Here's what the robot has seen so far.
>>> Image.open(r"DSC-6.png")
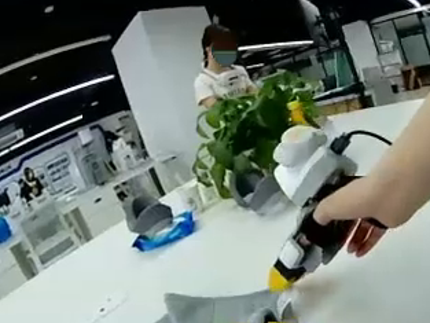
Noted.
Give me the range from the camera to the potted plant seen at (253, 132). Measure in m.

0.688

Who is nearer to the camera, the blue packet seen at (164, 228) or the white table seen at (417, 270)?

white table

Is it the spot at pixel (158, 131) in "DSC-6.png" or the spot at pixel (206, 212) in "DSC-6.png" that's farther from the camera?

spot at pixel (158, 131) in "DSC-6.png"

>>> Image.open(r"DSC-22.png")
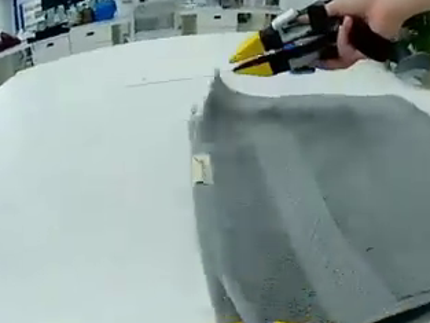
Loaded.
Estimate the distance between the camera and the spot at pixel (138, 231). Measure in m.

0.209

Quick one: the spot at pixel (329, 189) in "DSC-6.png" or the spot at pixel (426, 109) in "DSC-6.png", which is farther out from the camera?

spot at pixel (329, 189) in "DSC-6.png"

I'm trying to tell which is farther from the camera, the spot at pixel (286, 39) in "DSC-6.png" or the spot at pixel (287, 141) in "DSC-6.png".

spot at pixel (286, 39) in "DSC-6.png"

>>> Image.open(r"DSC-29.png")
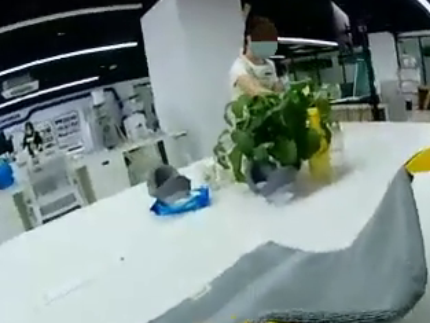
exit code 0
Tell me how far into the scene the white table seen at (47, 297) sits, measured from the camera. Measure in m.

0.490

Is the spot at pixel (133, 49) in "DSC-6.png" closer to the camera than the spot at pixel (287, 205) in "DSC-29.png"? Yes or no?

No

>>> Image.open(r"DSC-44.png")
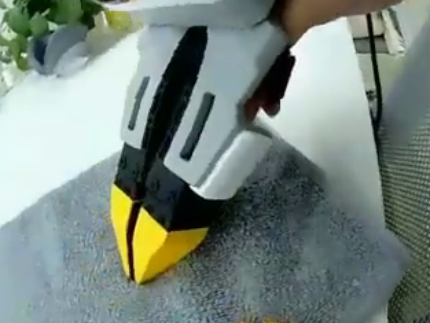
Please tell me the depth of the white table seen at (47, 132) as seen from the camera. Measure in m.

0.322

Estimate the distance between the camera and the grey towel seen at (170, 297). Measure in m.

0.132

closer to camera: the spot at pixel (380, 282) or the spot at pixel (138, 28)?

spot at pixel (380, 282)

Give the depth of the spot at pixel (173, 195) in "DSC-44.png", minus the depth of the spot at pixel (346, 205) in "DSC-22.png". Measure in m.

-0.100

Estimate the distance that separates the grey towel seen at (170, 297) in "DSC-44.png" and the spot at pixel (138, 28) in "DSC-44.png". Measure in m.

0.581

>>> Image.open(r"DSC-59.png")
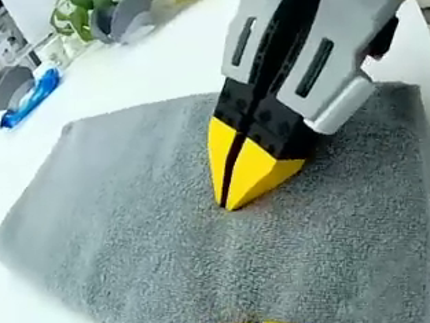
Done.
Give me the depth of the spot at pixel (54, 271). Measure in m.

0.186

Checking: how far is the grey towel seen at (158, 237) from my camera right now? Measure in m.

0.166

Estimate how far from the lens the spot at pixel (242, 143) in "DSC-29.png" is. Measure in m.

0.839

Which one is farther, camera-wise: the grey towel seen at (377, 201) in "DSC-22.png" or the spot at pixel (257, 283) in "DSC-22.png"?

grey towel seen at (377, 201) in "DSC-22.png"

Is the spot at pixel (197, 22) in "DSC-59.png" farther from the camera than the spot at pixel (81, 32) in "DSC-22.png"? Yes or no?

No

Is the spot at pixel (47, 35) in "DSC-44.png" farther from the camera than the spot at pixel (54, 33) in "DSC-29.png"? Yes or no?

No

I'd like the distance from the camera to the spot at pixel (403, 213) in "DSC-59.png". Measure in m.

0.116

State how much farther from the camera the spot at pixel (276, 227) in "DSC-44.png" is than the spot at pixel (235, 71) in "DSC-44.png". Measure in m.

0.047

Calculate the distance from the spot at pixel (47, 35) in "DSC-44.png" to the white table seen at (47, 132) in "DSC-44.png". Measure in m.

0.312

